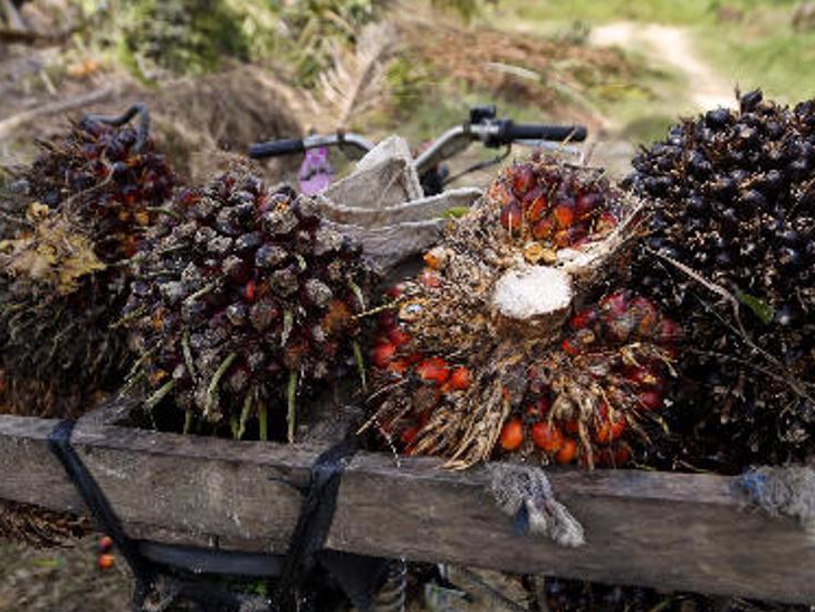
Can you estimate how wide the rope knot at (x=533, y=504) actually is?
About 5.2 centimetres
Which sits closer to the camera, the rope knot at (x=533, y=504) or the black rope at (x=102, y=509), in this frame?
The rope knot
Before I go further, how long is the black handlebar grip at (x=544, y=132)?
About 13.2 centimetres
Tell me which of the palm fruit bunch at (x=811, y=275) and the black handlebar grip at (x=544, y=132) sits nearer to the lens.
The palm fruit bunch
